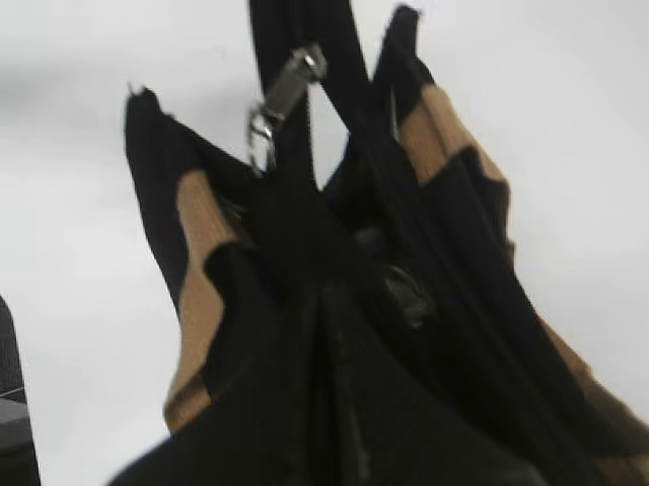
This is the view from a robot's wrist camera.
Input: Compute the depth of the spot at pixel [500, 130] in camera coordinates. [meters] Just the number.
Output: 0.372
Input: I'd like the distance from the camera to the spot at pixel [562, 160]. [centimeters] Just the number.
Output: 36.3
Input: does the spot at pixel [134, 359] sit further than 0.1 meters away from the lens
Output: yes
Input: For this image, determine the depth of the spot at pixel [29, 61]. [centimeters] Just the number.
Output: 36.9
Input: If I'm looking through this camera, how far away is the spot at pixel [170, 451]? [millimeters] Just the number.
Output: 61
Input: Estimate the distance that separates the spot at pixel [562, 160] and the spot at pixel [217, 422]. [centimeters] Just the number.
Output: 35.6
